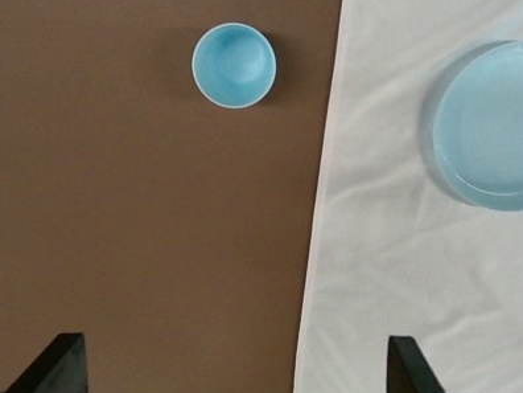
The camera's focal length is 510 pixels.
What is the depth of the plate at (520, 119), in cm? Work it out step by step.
Physical span: about 18.2 cm
Opposite edges: (520, 43), (520, 209)
Apparent span = 209 - 43 = 166 px
Depth = focal length * physical span / apparent span = 510 * 18.2 / 166 = 55.9 cm
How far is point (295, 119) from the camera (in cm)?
55.7
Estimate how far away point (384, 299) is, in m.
0.616
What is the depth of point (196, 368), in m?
0.652
